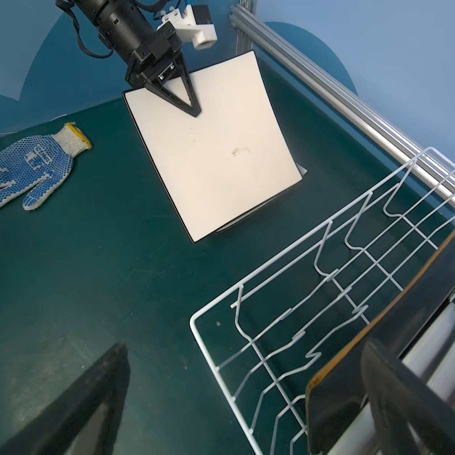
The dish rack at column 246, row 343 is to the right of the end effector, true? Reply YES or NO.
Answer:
YES
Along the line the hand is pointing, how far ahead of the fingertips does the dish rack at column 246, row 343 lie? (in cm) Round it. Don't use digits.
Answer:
seventeen centimetres
